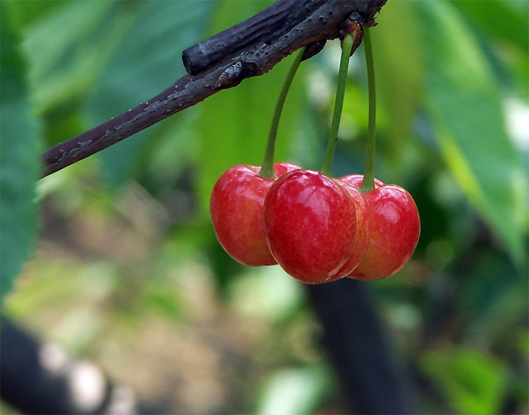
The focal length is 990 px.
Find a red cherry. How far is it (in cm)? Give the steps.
Location: (310, 226)
Endpoints: (298, 169), (323, 282)
Size in the image = √((323 - 298)² + (282 - 169)²) = 116 px
Actual size ≈ 2.0 cm
Distance from the camera = focal length × actual size / size in the image = 990 × 2.0 / 116 = 17.1 cm
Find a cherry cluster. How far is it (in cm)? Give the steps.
Location: (314, 224)
Endpoints: (210, 208), (417, 239)
Size in the image = √((417 - 210)² + (239 - 208)²) = 209 px
Actual size ≈ 3.8 cm
Distance from the camera = focal length × actual size / size in the image = 990 × 3.8 / 209 = 18.0 cm
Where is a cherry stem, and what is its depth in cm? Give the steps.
Location: (372, 115)
Endpoints: (368, 27), (369, 190)
Size in the image = √((369 - 368)² + (190 - 27)²) = 163 px
Actual size ≈ 2.9 cm
Distance from the camera = focal length × actual size / size in the image = 990 × 2.9 / 163 = 17.6 cm
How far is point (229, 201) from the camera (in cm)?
18.4
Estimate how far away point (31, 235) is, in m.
0.151
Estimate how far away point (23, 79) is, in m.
0.156
